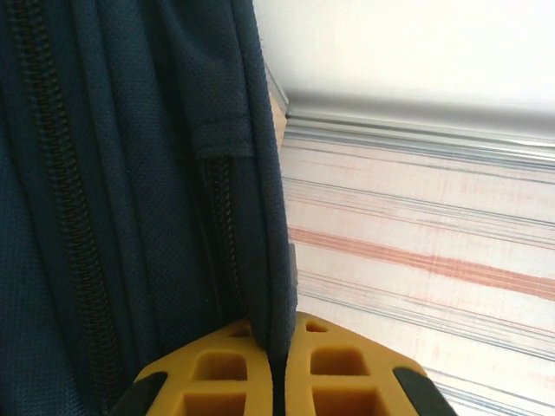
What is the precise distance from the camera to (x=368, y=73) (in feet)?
2.041

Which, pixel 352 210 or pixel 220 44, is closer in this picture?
pixel 220 44

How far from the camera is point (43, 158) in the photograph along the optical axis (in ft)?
0.247

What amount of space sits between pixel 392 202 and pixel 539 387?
40.4cm

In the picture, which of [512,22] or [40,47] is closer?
[40,47]

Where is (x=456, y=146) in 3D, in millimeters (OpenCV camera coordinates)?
(366, -118, 672)

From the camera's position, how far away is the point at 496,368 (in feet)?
1.967

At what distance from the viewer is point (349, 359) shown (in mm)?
71

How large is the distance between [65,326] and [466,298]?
0.700 m

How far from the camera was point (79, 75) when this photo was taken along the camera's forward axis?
7.2 centimetres

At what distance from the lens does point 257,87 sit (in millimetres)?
68

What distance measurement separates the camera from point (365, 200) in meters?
0.706

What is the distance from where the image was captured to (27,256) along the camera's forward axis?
79 mm

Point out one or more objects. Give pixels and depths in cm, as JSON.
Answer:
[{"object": "bag", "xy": [130, 173], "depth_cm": 7.7}]

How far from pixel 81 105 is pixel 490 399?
0.767 metres

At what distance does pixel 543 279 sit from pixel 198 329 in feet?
2.405

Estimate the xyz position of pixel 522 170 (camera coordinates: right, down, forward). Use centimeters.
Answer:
(47.6, -6.8, 64.0)
